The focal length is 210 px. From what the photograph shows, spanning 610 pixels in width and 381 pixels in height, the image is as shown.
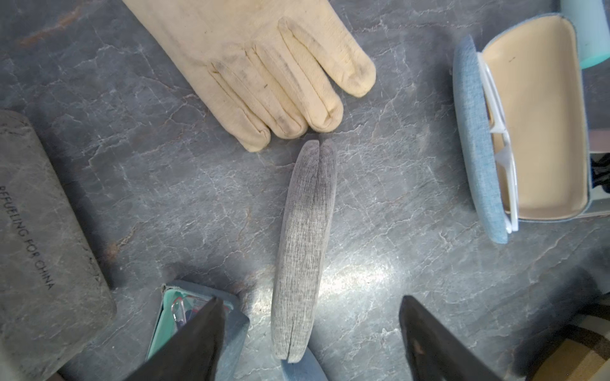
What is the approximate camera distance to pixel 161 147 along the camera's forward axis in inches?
7.23

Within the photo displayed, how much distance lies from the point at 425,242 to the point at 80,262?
0.970ft

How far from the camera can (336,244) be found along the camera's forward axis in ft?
0.68

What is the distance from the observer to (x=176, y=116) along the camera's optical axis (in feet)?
0.60

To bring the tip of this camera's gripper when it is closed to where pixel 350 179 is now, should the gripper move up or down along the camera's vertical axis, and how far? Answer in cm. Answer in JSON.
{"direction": "up", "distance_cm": 5.8}

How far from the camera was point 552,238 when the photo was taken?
0.23 m

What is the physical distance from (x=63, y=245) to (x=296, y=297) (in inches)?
6.70

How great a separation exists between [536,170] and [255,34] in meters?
0.26

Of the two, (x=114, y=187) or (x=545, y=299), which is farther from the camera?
(x=545, y=299)

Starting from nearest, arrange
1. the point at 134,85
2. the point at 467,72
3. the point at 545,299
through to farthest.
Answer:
the point at 467,72
the point at 134,85
the point at 545,299

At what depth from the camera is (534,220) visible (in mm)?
193

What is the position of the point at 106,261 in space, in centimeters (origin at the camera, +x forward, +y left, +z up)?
(19.1, 17.9, -6.2)

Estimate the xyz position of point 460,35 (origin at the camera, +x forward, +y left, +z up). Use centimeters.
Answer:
(19.6, -14.0, 13.1)

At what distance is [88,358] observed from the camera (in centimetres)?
19.9

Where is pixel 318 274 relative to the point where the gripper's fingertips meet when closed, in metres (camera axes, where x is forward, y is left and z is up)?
(0.054, -0.008, -0.006)

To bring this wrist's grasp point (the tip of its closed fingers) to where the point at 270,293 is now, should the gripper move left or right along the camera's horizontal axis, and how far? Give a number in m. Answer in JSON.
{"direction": "left", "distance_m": 0.035}

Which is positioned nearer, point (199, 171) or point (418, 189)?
point (199, 171)

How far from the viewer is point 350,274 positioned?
0.700ft

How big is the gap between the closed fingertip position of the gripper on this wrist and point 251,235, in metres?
0.12

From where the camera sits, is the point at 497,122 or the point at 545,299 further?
the point at 545,299

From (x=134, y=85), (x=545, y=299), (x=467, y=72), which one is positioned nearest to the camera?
(x=467, y=72)

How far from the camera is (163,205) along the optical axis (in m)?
0.19

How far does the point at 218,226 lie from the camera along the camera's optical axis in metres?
0.20

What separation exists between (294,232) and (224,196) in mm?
86

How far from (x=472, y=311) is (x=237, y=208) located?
26.8 cm

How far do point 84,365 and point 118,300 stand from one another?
69 millimetres

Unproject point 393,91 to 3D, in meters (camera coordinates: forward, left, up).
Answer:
(0.196, -0.079, 0.082)
